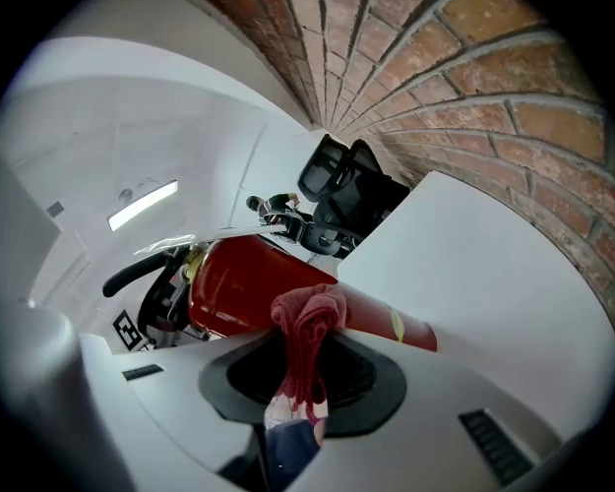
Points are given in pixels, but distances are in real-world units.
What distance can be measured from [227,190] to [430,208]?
321.7cm

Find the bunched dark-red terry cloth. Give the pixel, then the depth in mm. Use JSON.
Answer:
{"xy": [306, 323], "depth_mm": 92}

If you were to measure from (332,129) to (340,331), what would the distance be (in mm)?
1947

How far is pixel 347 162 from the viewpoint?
658mm

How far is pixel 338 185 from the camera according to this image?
688 millimetres

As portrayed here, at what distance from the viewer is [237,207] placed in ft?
9.63

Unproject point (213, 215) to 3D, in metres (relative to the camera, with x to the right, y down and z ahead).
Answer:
(-2.172, -0.713, 3.076)

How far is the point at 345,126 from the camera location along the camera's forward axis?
0.89 metres

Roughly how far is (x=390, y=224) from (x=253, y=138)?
104.79 inches

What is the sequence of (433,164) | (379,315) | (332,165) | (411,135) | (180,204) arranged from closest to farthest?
(379,315) < (411,135) < (433,164) < (332,165) < (180,204)

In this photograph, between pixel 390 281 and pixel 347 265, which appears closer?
pixel 390 281

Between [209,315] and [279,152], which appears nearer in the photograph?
[209,315]

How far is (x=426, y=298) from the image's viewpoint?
0.936 feet

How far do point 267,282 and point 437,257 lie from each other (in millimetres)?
405

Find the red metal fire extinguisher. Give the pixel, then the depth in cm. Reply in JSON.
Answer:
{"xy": [234, 284], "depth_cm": 11.3}

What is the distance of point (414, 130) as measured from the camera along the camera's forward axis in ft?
1.03

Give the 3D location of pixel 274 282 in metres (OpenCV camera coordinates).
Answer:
(-0.030, 0.033, 0.128)

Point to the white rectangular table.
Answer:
(487, 249)

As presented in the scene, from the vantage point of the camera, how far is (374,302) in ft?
0.61

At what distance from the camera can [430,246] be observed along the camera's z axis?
1.116 ft
